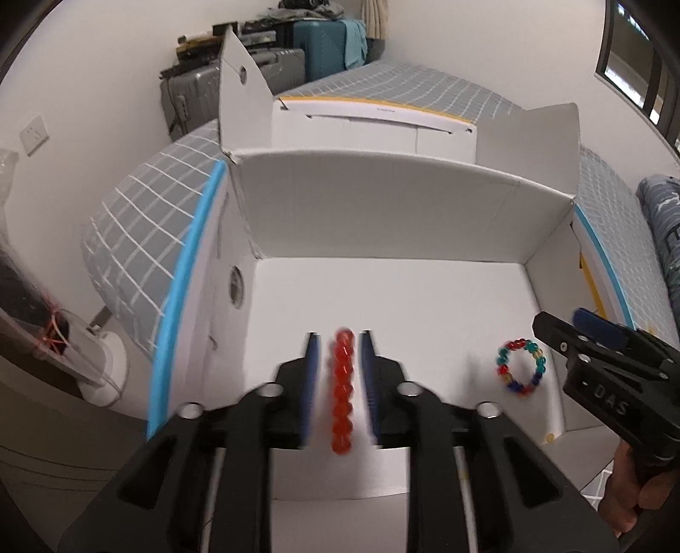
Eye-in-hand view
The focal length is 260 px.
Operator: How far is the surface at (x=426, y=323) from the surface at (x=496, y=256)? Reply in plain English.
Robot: roughly 127 millimeters
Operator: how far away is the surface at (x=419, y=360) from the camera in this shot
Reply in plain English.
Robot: I'd estimate 208 millimeters.
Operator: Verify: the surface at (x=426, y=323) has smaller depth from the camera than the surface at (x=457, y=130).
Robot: Yep
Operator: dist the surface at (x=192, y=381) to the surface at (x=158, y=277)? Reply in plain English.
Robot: I get 188 millimeters.
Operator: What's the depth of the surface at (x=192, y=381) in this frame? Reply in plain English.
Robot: Maybe 105 millimeters.
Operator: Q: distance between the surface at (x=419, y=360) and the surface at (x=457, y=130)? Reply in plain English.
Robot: I get 377 millimeters.
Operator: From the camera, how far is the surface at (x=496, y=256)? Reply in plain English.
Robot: Roughly 264 millimeters.
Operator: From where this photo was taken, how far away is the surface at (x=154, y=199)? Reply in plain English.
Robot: The surface at (x=154, y=199) sits about 294 millimeters away.
